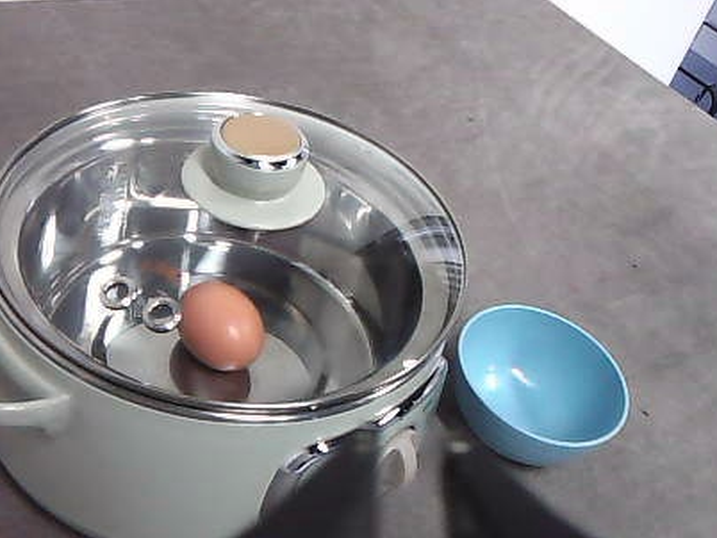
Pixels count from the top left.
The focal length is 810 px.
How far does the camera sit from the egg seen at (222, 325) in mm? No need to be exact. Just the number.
446
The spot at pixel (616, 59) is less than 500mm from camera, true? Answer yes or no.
no
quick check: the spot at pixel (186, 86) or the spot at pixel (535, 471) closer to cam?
spot at pixel (535, 471)
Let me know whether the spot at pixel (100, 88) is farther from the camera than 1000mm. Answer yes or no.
no
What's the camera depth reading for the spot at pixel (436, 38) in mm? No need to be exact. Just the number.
996
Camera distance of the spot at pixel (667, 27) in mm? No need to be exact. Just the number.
1628
